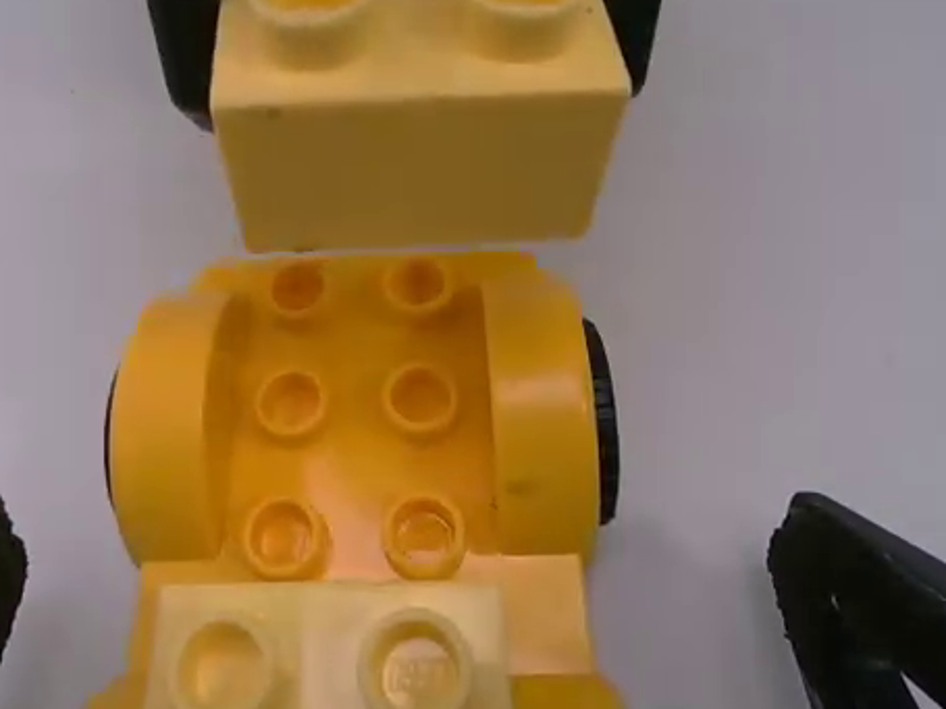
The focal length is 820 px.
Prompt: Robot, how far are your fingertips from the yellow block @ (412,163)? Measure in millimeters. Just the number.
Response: 49

